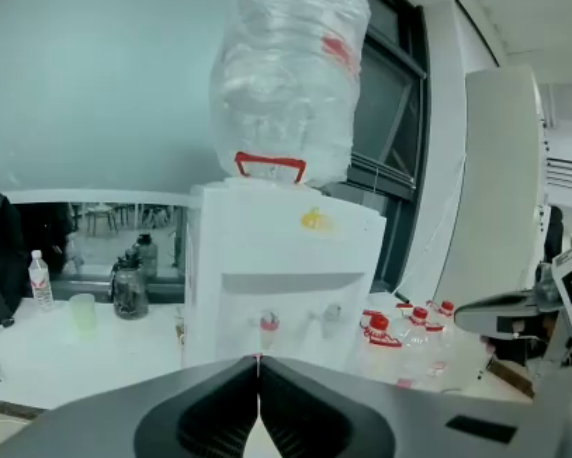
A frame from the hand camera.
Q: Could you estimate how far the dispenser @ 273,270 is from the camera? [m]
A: Around 0.259 meters.
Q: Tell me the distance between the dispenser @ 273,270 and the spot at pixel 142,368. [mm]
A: Around 524 millimeters, point to point.
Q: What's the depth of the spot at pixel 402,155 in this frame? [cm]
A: The spot at pixel 402,155 sits about 136.3 centimeters away.
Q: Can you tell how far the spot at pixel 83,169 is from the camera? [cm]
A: It's 56.8 centimeters away.
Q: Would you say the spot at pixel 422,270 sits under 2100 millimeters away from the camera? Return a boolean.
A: true
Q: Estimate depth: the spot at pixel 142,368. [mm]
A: 428 millimeters or so.
